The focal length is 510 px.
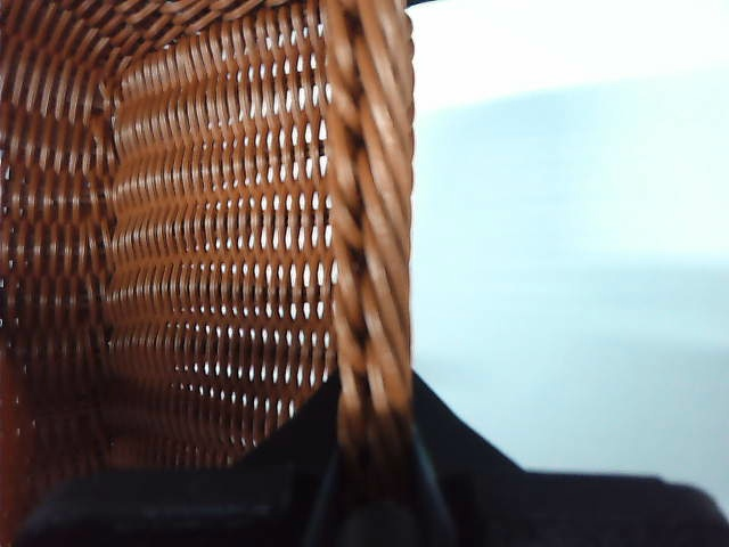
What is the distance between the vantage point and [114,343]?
0.219m

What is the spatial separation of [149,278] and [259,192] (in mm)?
64

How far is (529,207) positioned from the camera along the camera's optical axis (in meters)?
0.327

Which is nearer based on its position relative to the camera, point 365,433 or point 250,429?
point 365,433

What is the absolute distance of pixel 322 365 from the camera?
0.544ft

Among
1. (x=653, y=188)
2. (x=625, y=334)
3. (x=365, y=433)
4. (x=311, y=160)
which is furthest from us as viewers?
(x=653, y=188)

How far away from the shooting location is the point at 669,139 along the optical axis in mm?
301

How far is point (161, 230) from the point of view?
0.205m

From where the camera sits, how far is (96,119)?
22.3 cm

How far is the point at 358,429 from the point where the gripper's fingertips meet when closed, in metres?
0.031

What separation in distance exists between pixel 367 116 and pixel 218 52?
0.132 meters

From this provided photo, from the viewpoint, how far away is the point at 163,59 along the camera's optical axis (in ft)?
0.679

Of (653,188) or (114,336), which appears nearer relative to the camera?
(114,336)

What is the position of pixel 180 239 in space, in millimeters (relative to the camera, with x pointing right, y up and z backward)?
(-75, 12, -199)

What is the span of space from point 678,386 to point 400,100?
237 mm

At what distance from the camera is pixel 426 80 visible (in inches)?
16.24

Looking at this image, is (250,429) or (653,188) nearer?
(250,429)

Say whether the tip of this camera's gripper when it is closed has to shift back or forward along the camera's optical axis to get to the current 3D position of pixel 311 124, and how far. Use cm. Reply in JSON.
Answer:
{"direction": "forward", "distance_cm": 5.0}

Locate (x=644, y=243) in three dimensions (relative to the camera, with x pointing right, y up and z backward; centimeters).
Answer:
(15.0, 1.6, -28.6)

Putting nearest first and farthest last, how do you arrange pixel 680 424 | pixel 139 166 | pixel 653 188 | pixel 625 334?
1. pixel 139 166
2. pixel 680 424
3. pixel 625 334
4. pixel 653 188

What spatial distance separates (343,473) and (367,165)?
0.173 feet

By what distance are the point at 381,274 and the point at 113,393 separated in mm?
178

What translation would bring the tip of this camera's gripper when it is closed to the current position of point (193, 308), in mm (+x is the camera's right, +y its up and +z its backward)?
(-69, 16, -71)

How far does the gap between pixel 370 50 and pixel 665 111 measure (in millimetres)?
292

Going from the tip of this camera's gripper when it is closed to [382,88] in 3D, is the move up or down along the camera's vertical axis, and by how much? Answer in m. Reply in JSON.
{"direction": "up", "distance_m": 0.059}

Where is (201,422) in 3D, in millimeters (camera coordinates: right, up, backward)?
(-63, -55, -189)

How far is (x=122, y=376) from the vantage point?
8.46 inches
